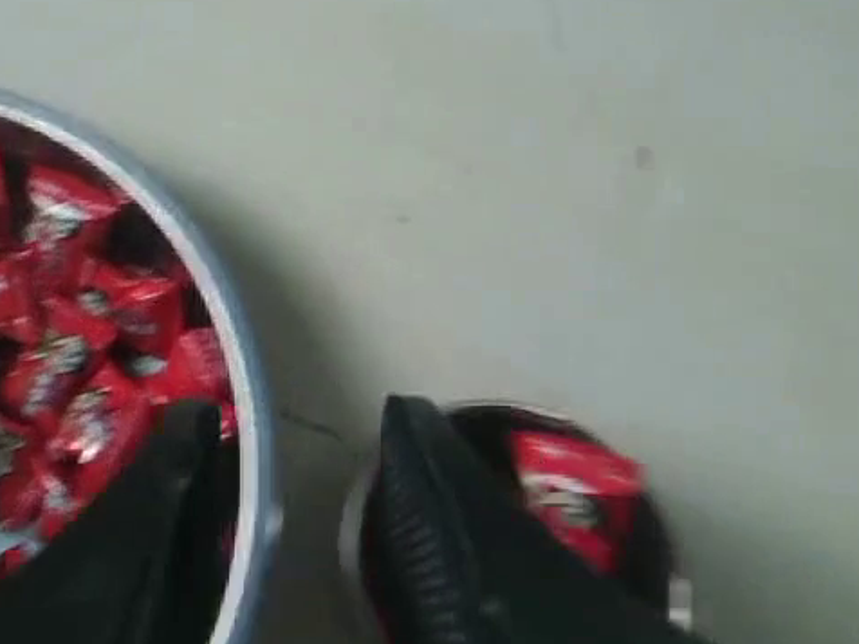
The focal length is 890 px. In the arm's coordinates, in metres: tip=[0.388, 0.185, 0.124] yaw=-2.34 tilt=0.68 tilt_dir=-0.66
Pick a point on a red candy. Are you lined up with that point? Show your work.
Red candy: pixel (583, 487)
Where the gripper would land, going straight down: (335, 492)
Gap right in the picture ≈ 0.053 m
Gap up in the picture ≈ 0.000 m
Picture right, in the arm's axes = (cos(yaw), sin(yaw)) = (cos(-2.34), sin(-2.34)) = (-0.696, -0.718)
Picture up, in the arm's axes = (-sin(yaw), cos(yaw)) = (0.718, -0.696)
Move = gap right × picture right + gap up × picture up = 0.053 × (-0.696, -0.718) + 0.000 × (0.718, -0.696) = (-0.037, -0.038) m
New position = tip + move = (0.388, 0.185) + (-0.037, -0.038) = (0.351, 0.147) m
Distance to move = √((-0.037)² + (-0.038)²) = 0.053 m
Lined up (within 0.02 m)? 0.053 ≥ 0.02, so no
